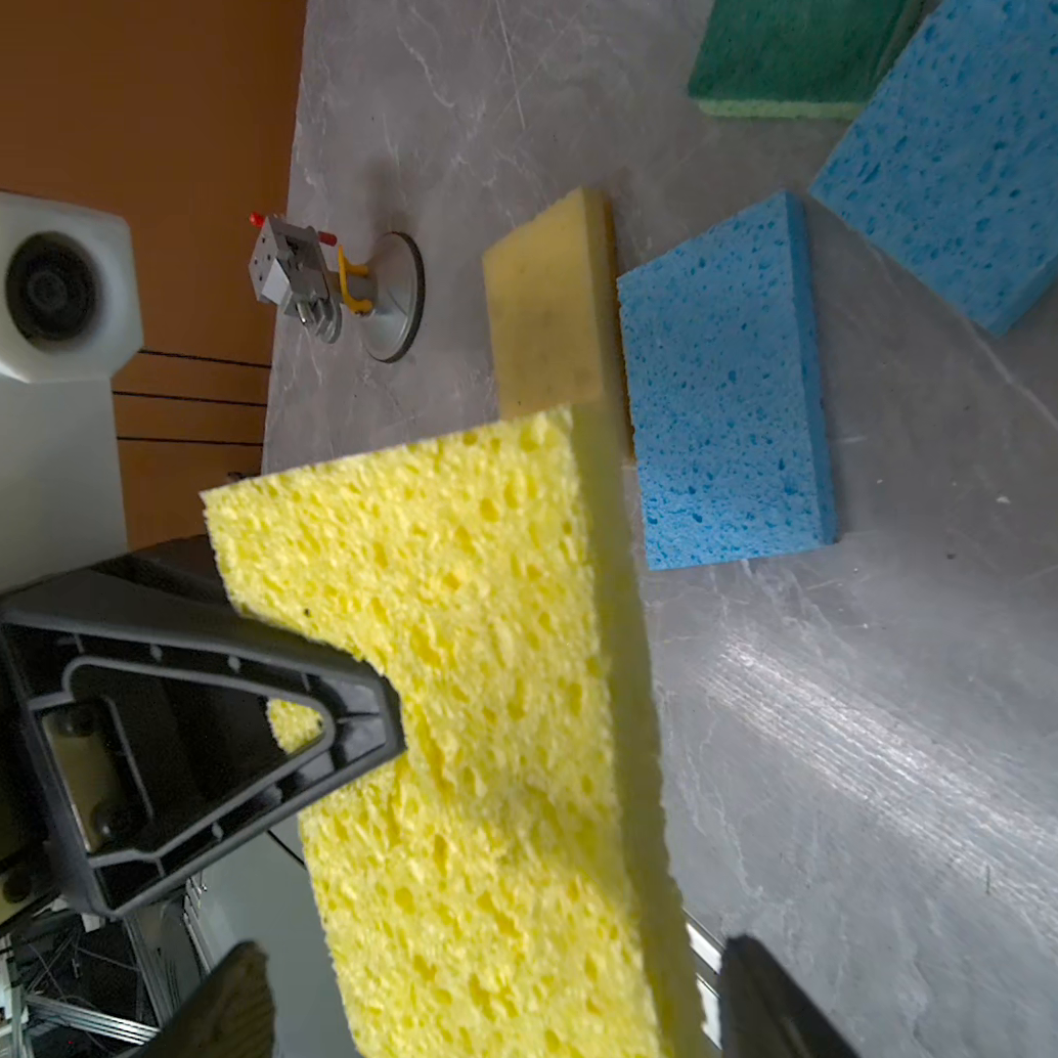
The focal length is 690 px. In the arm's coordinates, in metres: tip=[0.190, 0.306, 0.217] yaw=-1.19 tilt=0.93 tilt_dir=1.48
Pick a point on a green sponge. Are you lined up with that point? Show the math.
Green sponge: at (799, 47)
Going straight down, the gripper lands at: (582, 919)
Gap right in the picture: about -0.051 m (measured parallel to the ground, though from here the point appears right of the landing spot)
Gap up in the picture: about 0.203 m
Picture right, in the arm's axes = (cos(yaw), sin(yaw)) = (cos(-1.19), sin(-1.19)) = (0.372, -0.928)
Picture up, in the arm's axes = (-sin(yaw), cos(yaw)) = (0.928, 0.372)
Move = gap right * picture right + gap up * picture up = -0.051 * (0.372, -0.928) + 0.203 * (0.928, 0.372) = (0.169, 0.123) m
Goal = tip + move = (0.190, 0.306) + (0.169, 0.123) = (0.359, 0.429) m
Length of the move = sqrt(0.169^2 + 0.123^2) = 0.209 m
Lined up (within 0.02 m)? 0.209 >= 0.02, so no
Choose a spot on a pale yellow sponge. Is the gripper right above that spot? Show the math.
Pale yellow sponge: at (445, 555)
Going straight down, the gripper lands at: (582, 919)
Gap right in the picture: about -0.014 m
Gap up in the picture: about 0.053 m
Picture right, in the arm's axes = (cos(yaw), sin(yaw)) = (cos(-1.19), sin(-1.19)) = (0.372, -0.928)
Picture up, in the arm's axes = (-sin(yaw), cos(yaw)) = (0.928, 0.372)
Move = gap right * picture right + gap up * picture up = -0.014 * (0.372, -0.928) + 0.053 * (0.928, 0.372) = (0.044, 0.033) m
Goal = tip + move = (0.190, 0.306) + (0.044, 0.033) = (0.234, 0.339) m
Length of the move = sqrt(0.044^2 + 0.033^2) = 0.055 m
Lined up (within 0.02 m)? 0.055 >= 0.02, so no
